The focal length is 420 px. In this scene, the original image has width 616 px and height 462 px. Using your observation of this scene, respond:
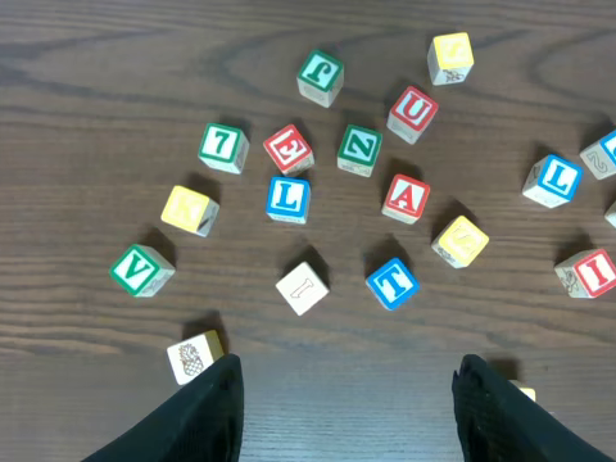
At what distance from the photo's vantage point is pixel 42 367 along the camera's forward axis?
35.8 centimetres

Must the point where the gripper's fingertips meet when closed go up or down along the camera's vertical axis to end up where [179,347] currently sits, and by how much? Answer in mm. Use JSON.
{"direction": "down", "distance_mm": 53}

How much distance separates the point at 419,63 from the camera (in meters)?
0.371

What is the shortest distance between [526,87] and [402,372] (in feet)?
0.903

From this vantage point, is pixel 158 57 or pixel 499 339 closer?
pixel 499 339

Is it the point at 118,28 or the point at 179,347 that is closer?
the point at 179,347

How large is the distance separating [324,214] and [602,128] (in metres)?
0.262

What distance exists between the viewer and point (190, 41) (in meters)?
0.392

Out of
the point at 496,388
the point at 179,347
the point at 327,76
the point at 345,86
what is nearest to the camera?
the point at 496,388

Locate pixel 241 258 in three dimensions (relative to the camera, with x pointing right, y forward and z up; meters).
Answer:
(-0.055, 0.358, -0.023)

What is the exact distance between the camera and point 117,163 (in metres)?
0.379

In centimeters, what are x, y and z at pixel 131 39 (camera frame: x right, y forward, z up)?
(-16.1, 39.6, 17.6)

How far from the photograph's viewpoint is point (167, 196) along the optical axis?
1.217 ft

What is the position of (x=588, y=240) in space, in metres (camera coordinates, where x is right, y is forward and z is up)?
(0.241, 0.337, -0.008)

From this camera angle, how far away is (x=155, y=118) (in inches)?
15.07

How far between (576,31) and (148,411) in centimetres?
50.3

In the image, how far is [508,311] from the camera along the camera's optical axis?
33.4 cm

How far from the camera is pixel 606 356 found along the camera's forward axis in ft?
1.058

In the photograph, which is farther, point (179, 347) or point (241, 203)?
point (241, 203)

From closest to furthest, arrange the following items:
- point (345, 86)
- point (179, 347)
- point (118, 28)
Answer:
point (179, 347), point (345, 86), point (118, 28)

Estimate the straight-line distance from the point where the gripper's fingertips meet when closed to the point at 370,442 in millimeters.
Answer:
273

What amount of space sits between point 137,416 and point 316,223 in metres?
0.211

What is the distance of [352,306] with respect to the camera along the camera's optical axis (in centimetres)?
34.5

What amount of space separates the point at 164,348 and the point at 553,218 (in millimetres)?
346

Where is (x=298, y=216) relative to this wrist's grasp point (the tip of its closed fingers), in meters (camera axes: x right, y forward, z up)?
(-0.014, 0.234, 0.045)

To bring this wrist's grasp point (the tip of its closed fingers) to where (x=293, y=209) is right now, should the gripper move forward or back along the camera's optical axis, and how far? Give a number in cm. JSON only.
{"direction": "forward", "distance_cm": 23.5}

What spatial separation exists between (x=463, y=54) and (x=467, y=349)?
0.246m
